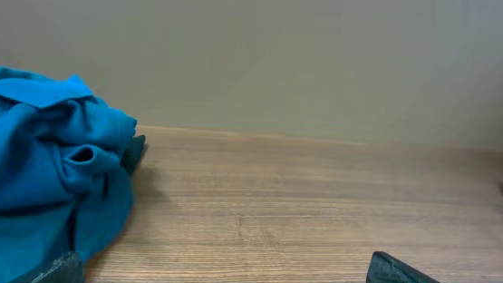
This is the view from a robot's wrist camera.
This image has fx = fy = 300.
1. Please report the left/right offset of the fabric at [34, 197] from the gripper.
For the fabric at [34, 197]: 16.5 centimetres to the left.
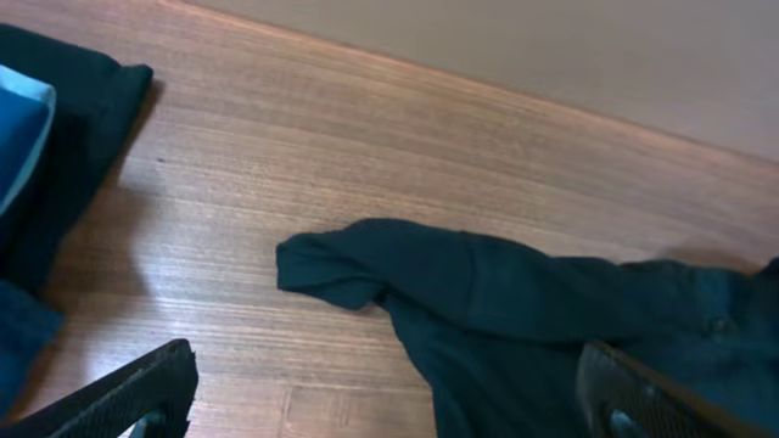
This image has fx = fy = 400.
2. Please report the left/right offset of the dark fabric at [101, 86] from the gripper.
For the dark fabric at [101, 86]: 20.1 centimetres to the left.
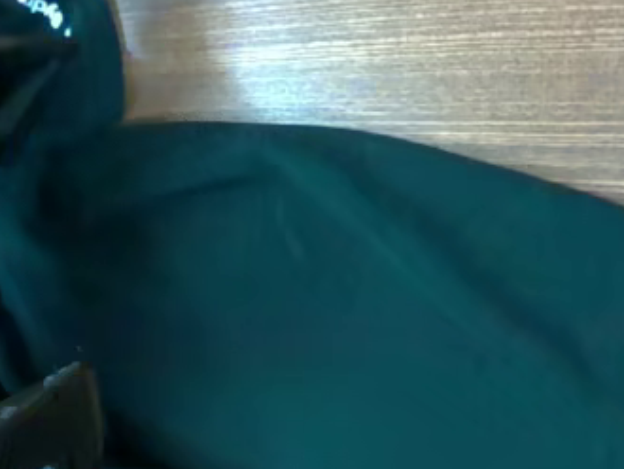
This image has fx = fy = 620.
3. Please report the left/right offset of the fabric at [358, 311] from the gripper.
For the fabric at [358, 311]: 2.2 centimetres to the left.
